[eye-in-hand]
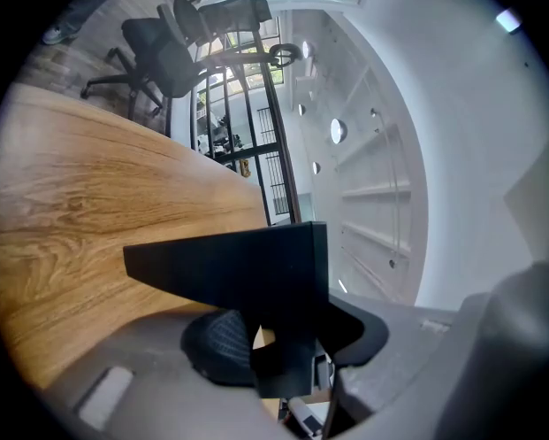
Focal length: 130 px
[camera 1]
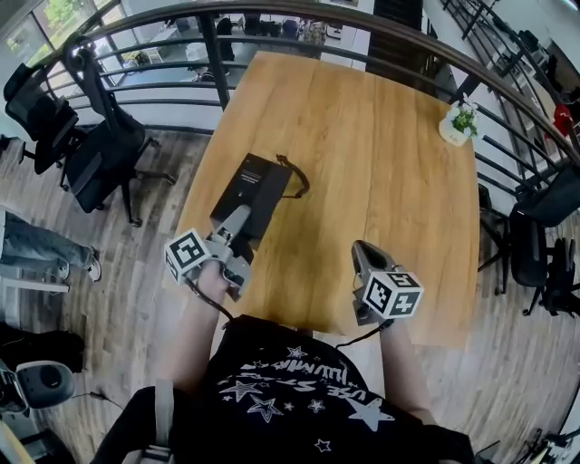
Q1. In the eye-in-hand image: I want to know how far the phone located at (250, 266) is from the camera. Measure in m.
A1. 0.07

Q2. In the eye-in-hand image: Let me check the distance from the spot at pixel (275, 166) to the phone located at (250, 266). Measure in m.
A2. 5.64

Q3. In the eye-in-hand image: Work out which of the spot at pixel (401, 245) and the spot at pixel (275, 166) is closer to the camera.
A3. spot at pixel (401, 245)

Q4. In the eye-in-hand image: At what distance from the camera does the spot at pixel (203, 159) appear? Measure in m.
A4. 0.28

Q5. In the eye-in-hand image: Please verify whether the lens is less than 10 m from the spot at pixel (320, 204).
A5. Yes

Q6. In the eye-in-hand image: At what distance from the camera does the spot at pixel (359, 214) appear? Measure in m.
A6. 4.35

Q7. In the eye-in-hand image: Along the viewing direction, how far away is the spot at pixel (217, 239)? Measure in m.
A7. 0.08

